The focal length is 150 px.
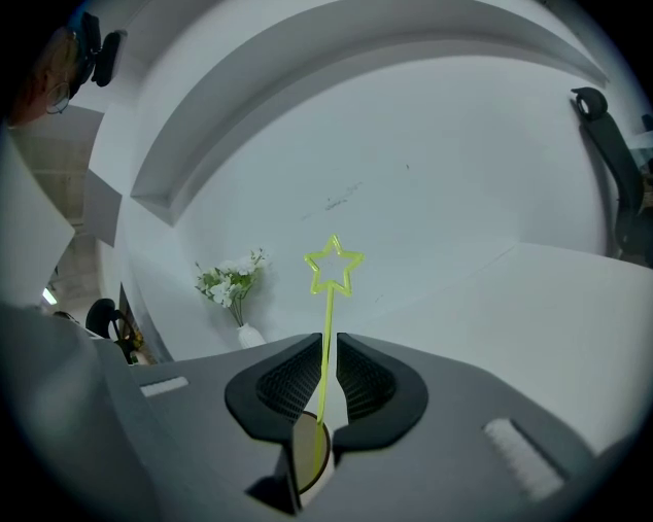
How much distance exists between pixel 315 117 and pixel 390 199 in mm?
267

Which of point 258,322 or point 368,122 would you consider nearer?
point 368,122

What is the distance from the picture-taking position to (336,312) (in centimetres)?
36.8

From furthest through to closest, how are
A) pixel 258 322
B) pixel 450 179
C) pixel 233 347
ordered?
pixel 233 347 → pixel 258 322 → pixel 450 179

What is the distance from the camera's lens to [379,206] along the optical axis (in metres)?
0.305

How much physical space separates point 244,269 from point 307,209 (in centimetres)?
19.2

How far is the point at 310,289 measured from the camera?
0.372 meters

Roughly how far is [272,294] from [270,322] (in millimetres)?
90

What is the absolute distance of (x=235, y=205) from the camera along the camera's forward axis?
37.6 cm

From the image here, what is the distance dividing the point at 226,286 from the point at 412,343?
0.453m

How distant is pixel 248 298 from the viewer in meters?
0.421

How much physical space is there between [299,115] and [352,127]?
0.141 meters

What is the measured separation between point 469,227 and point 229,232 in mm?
604

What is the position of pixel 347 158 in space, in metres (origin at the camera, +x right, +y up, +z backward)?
(0.045, 0.224, -0.299)

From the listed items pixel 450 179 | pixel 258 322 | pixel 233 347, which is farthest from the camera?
pixel 233 347

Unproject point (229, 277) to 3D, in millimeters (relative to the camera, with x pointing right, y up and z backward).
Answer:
(-205, -35, -298)

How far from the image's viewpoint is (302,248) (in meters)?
0.358

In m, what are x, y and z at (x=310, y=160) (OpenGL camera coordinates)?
(-0.037, 0.230, -0.316)

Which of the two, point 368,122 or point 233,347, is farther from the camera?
point 233,347

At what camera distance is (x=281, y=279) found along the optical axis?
385 millimetres

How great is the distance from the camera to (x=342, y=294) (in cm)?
35.7

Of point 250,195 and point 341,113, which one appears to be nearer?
point 341,113

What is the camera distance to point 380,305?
1.121ft
